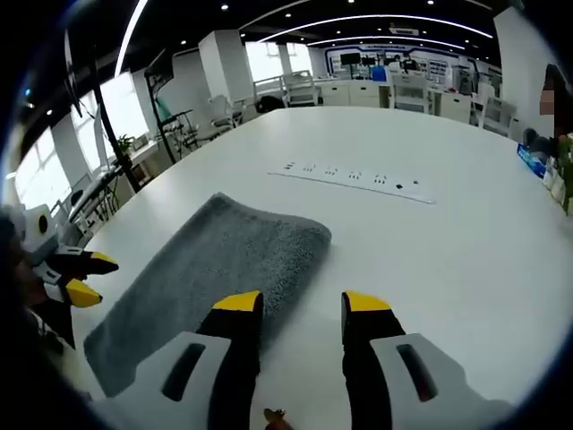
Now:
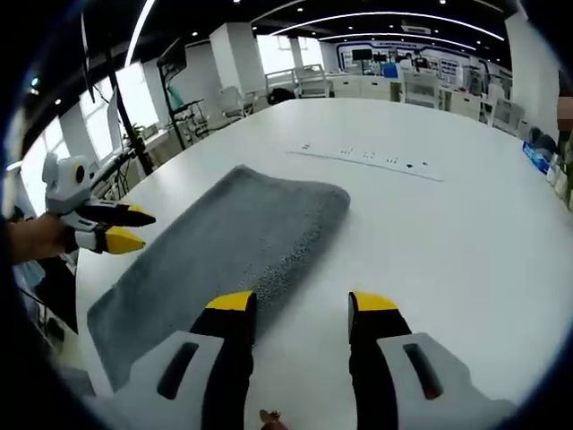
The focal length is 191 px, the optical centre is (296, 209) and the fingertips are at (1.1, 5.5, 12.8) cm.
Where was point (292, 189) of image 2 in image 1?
[270, 223]
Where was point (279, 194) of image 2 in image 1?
[258, 229]
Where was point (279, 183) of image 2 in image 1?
[258, 215]
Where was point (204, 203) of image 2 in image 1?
[182, 238]
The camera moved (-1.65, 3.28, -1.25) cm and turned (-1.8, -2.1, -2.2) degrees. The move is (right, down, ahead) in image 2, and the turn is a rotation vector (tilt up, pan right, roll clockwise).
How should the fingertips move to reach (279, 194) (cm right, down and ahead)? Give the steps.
In image 1: (258, 229)
Lens distortion: small
Corrected for the turn = (258, 229) rotated by (1.8, 2.1, 2.2) degrees = (265, 222)
Shift in y = 222 − 194 = 28 px
Pixels from centre = 222 − 209 = 13 px
Depth = (focal length × move down − pixels from centre × move ahead) ÷ shift = (191 × 3.28 − 13 × (-1.25)) ÷ 28 = (626.48 − (-16.25)) ÷ 28 = 642.73 ÷ 28 = 23.0 cm
Right of the camera = (x − centre x) × depth ÷ focal length = (279 − 296) × 23.0 ÷ 191 = -2.0 cm
Down from the camera = (y − centre y) × depth ÷ focal length = (194 − 209) × 23.0 ÷ 191 = -1.8 cm
Offset = (right, down, depth) − fingertips = (-2.0, -1.8, 23.0) − (1.1, 5.5, 12.8) = (-3.1, -7.3, 10.2) cm
Between the fingers? no
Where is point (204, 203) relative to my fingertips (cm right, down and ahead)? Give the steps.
In image 1: (182, 238)
Lens distortion: too large to triangulate
Depth by eye ≈ 23.6 cm
Right of the camera ≈ -12.4 cm
Down from the camera ≈ -0.8 cm
Offset = (right, down, depth) − fingertips = (-12.4, -0.8, 23.6) − (1.1, 5.5, 12.8) = (-13.5, -6.3, 10.8) cm
Between the fingers? no
